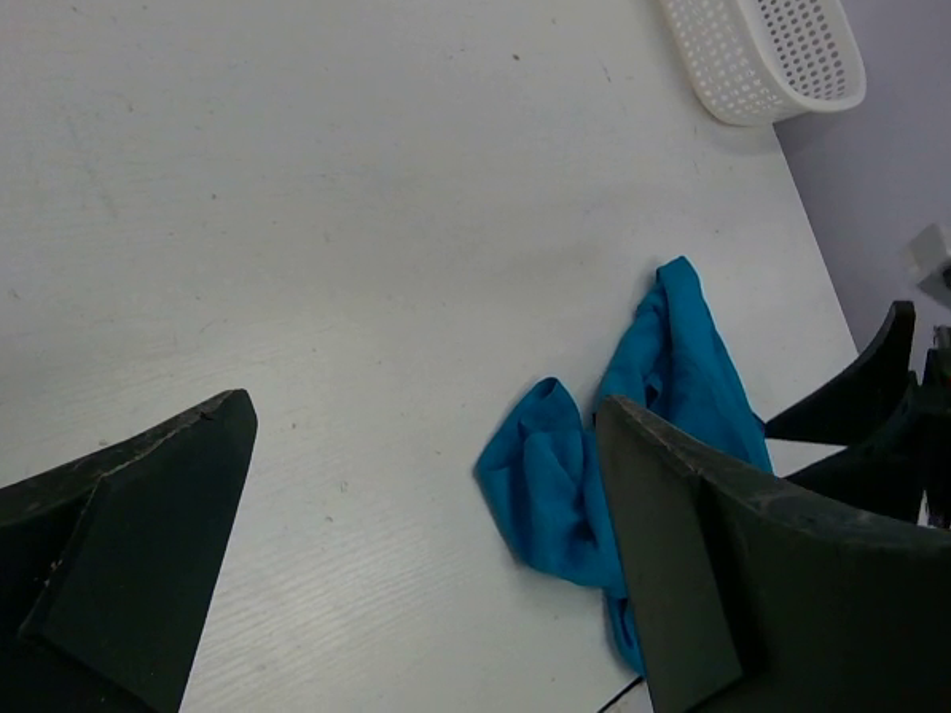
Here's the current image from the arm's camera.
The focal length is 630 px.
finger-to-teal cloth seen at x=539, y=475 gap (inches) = 10.4
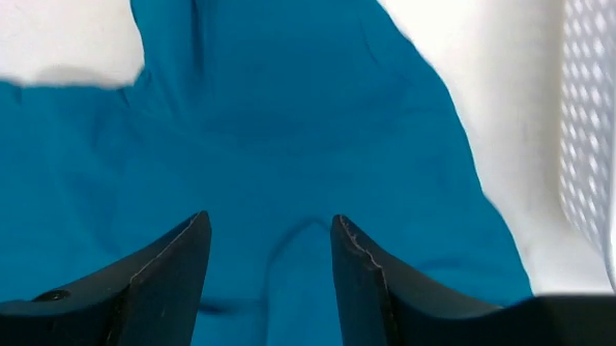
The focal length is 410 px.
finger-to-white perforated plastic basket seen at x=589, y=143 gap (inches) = 6.9
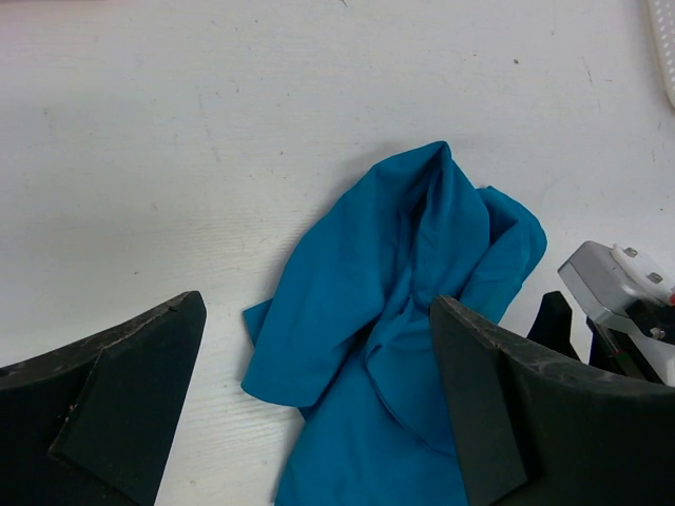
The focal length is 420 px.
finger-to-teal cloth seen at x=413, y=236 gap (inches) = 8.2
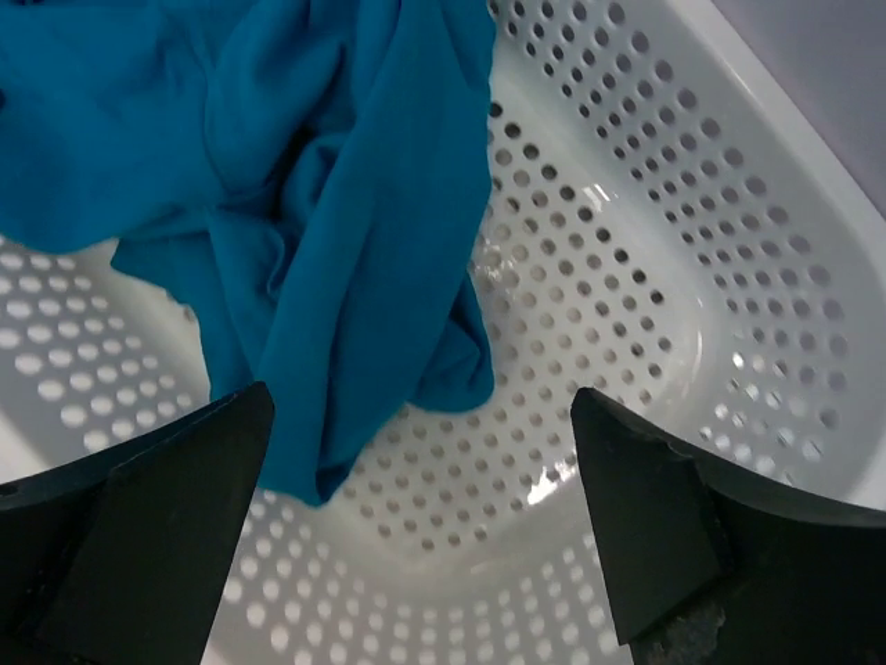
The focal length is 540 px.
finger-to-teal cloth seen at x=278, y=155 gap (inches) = 3.9
